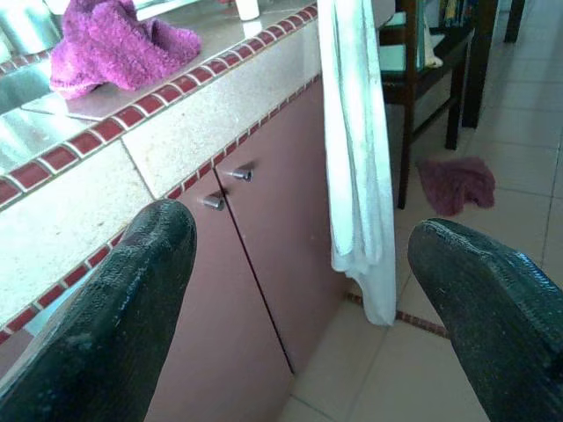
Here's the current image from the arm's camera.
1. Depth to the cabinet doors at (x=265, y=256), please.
58.0 cm
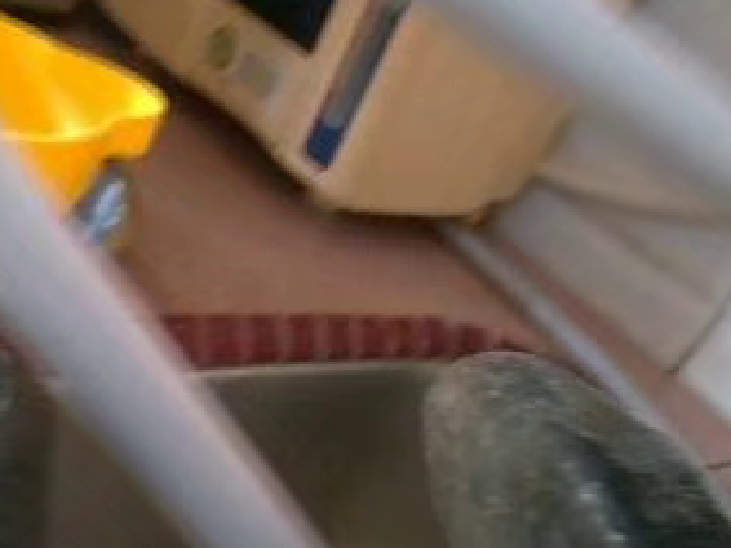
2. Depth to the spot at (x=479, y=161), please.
50.0 cm
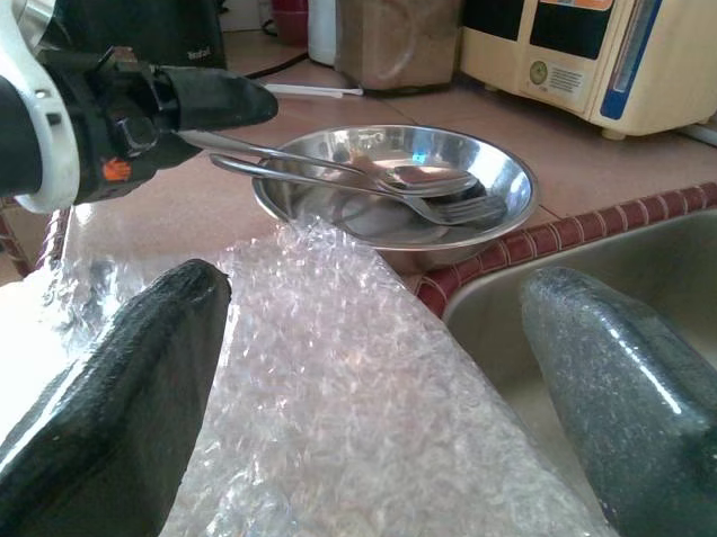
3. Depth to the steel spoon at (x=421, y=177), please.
30.2 cm
